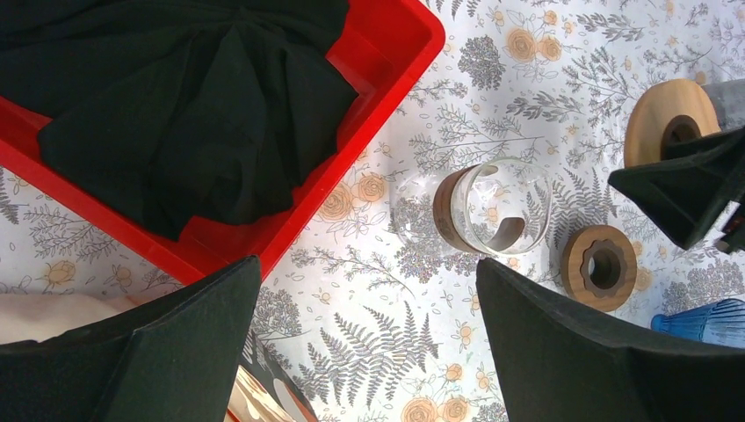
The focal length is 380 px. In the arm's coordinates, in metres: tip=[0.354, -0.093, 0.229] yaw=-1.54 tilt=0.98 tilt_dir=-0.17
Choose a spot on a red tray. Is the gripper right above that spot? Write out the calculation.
Red tray: pixel (386, 48)
Going straight down, the gripper lands at: (304, 251)
Error right in the image: about 0.073 m
Error up in the image: about 0.198 m
Image right, in the arm's axes = (cos(yaw), sin(yaw)) = (cos(-1.54), sin(-1.54)) = (0.031, -1.000)
Image up, in the arm's axes = (-sin(yaw), cos(yaw)) = (1.000, 0.031)
Move = error right * image right + error up * image up = 0.073 * (0.031, -1.000) + 0.198 * (1.000, 0.031) = (0.200, -0.067) m
Target = tip + move = (0.354, -0.093) + (0.200, -0.067) = (0.554, -0.160) m
Distance to move = sqrt(0.200^2 + (-0.067)^2) = 0.211 m
Lined up (within 0.02 m)? 0.211 >= 0.02, so no
